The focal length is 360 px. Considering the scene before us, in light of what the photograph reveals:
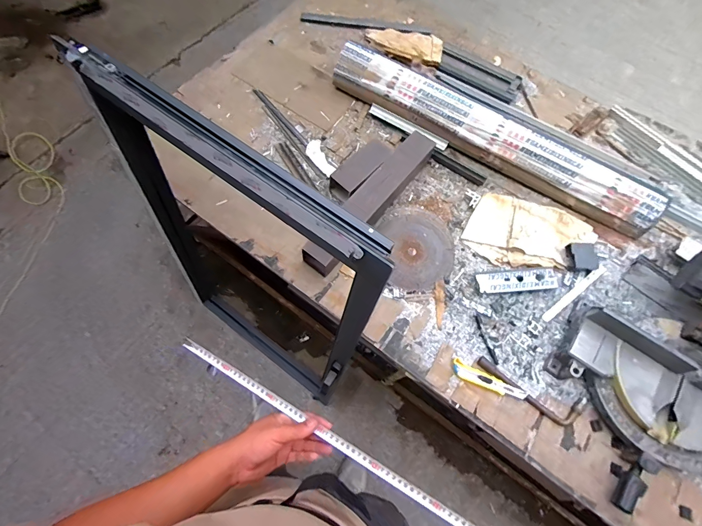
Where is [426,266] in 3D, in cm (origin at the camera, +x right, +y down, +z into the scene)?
(21.3, 0.9, 101.6)

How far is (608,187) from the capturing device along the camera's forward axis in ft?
3.287

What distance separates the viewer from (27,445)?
147.7 centimetres

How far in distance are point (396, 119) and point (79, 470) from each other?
1.798 m

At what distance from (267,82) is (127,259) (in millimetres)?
1116

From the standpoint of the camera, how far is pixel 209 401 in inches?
59.16

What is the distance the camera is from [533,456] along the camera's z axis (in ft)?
2.708

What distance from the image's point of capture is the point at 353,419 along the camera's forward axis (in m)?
1.497

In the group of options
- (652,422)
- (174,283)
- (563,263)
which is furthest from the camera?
(174,283)

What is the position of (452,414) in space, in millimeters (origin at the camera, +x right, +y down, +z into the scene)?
(409, 610, 1462)

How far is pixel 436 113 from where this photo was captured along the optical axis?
1.106m

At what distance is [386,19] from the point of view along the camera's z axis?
1369mm

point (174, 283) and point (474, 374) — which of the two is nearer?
point (474, 374)

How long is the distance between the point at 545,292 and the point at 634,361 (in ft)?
0.800

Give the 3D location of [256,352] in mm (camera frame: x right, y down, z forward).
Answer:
(-410, 388, 1567)

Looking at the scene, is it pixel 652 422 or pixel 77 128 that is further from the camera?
pixel 77 128

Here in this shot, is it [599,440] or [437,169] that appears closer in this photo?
[599,440]

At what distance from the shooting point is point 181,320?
164.6 centimetres

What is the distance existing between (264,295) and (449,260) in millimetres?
934

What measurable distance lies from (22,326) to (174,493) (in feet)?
5.606

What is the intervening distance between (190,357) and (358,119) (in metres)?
1.208

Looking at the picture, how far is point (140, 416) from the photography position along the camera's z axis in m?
1.488

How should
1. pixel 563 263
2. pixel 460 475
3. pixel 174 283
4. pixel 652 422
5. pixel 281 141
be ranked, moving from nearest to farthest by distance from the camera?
1. pixel 652 422
2. pixel 563 263
3. pixel 281 141
4. pixel 460 475
5. pixel 174 283
